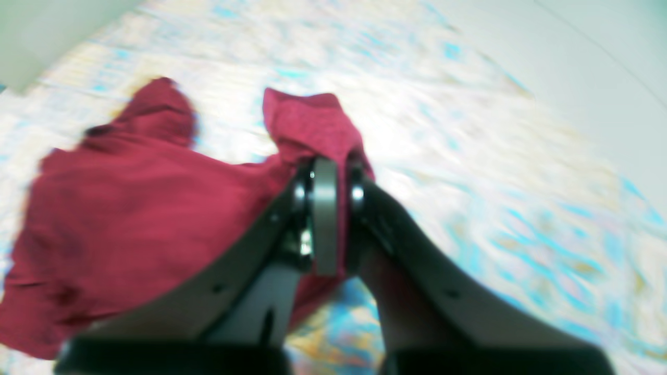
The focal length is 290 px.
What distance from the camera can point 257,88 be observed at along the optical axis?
0.36m

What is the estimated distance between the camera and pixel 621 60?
245 mm

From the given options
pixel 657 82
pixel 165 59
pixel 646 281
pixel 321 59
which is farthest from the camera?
pixel 165 59

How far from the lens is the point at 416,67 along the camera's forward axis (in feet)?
0.99

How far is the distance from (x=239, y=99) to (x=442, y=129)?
24.4 cm

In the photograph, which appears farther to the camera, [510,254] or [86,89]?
[86,89]

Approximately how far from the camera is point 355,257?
9.8 centimetres

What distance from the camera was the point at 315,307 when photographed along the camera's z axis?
22.8cm

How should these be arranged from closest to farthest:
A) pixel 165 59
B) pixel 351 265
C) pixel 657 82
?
1. pixel 351 265
2. pixel 657 82
3. pixel 165 59

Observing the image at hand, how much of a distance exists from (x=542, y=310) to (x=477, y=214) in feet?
0.25

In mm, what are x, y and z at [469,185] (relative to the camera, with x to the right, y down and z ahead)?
(113, -2, 236)

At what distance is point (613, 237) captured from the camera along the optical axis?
0.638 feet

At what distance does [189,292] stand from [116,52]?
2.063 ft

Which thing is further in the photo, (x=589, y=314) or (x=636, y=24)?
(x=636, y=24)

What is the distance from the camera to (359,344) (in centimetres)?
21.0

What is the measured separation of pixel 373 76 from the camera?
0.31 m

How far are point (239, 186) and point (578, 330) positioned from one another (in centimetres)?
28.0

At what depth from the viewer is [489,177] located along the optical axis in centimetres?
23.5

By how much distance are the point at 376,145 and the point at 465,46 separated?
0.476ft

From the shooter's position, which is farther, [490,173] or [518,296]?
[490,173]

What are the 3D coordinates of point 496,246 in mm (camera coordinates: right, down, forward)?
(121, 44, 212)

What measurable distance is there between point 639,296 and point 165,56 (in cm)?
60.2

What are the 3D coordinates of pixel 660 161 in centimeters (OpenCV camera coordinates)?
(24.0, -1.9, 20.5)
